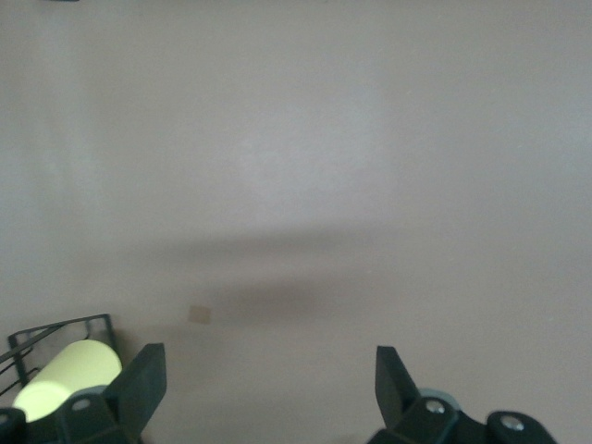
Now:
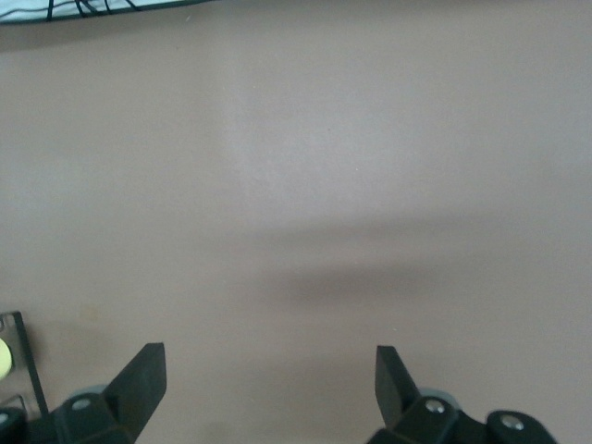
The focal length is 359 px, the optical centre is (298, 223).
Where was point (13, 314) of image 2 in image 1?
[103, 318]
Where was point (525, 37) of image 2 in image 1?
out of view
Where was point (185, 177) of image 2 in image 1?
[327, 152]
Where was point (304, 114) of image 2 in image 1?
[464, 87]
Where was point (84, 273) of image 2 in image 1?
[196, 266]
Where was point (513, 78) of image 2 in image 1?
out of view
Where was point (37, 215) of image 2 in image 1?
[138, 197]
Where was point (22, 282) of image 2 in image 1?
[114, 279]
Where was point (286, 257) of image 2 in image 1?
[437, 244]
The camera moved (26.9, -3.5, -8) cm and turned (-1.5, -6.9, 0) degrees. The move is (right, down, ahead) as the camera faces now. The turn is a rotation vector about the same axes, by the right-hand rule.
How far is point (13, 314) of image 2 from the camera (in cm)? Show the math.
Same point in image 1: (103, 318)
Lens distortion: small
Without the rotation = (103, 318) rotated by (1.5, 6.9, 0) degrees = (157, 303)
Disparity in x = 157 - 13 = 144 px
Pixels from centre = 157 - 298 = -141 px
Depth = (focal length · move right - pixels from centre · move ahead) / disparity = (359 · 26.9 - (-141) · (-8)) / 144 = (9657.1 - 1128) / 144 = 8529.1 / 144 = 59.2 cm
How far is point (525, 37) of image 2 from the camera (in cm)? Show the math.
Same point in image 1: out of view, so can't triangulate
Depth ≈ 48.6 cm
